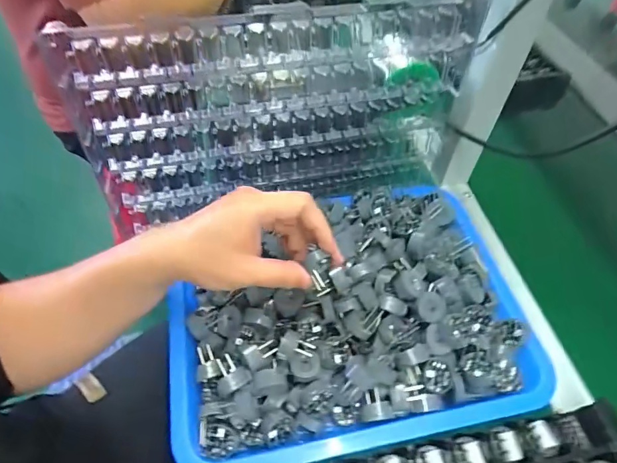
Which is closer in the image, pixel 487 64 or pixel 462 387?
pixel 462 387

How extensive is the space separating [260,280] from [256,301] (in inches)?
3.08

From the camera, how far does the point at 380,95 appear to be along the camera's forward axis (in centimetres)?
43.5

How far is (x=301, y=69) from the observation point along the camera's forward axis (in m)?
0.400

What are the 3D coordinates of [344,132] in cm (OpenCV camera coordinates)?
(3.8, -10.3, 45.1)

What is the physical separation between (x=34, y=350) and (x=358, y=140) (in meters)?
0.369

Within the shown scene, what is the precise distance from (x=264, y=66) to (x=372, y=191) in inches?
7.04

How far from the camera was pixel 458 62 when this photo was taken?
0.445m

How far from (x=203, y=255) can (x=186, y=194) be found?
136 millimetres

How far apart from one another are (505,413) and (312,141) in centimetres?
30.6

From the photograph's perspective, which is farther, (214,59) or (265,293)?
(265,293)

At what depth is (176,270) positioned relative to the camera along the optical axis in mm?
349

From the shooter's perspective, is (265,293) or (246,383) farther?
(265,293)

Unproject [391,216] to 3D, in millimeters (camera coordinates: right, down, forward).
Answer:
(87, -15, 448)

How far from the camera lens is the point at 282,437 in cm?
35.0

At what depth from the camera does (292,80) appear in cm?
41.8

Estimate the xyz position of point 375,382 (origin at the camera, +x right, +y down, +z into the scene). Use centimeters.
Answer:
(5.6, 12.5, 35.6)

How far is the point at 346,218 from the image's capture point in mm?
472

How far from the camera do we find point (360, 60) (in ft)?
1.348

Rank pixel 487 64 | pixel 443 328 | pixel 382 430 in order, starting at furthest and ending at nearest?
pixel 487 64, pixel 443 328, pixel 382 430

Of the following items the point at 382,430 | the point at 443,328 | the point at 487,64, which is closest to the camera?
the point at 382,430

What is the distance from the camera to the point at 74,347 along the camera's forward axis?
38.3 cm

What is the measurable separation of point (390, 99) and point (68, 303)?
1.185ft
